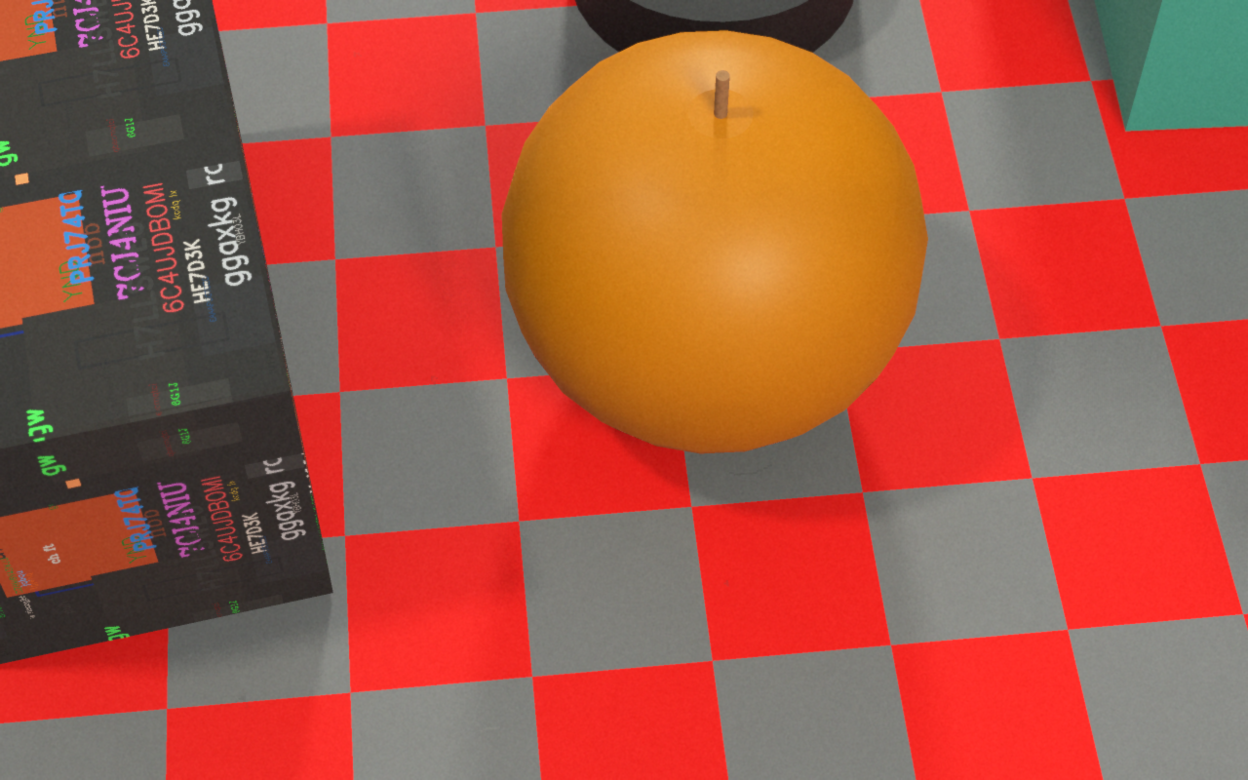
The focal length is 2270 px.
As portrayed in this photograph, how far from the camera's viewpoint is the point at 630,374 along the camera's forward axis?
0.415 meters

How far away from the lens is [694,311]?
404 millimetres

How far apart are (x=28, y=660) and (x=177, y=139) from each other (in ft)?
0.343

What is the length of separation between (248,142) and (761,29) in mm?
117

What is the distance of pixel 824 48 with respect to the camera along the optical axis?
0.522 m

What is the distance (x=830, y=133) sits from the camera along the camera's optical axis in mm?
413

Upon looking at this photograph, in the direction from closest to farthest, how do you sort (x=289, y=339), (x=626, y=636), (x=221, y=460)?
(x=221, y=460) → (x=626, y=636) → (x=289, y=339)

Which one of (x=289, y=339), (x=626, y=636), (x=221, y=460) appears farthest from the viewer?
(x=289, y=339)

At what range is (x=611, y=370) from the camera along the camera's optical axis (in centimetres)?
41.6

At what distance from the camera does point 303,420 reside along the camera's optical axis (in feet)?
1.523

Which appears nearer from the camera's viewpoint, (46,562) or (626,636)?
(46,562)

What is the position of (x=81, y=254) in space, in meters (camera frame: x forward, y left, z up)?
(0.398, 0.095, 0.024)

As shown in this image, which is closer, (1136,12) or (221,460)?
(221,460)

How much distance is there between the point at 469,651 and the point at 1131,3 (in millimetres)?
205

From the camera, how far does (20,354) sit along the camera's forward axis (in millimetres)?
386

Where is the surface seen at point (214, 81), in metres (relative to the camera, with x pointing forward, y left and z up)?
(0.420, 0.076, 0.057)

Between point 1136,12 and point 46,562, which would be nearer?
point 46,562

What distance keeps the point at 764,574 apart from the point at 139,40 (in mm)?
157

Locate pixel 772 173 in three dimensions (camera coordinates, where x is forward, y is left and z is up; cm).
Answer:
(40.5, -2.7, 3.9)

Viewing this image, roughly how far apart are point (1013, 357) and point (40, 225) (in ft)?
0.654

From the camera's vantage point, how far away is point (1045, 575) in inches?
17.49

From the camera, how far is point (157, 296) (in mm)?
392

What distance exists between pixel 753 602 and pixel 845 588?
0.060 feet
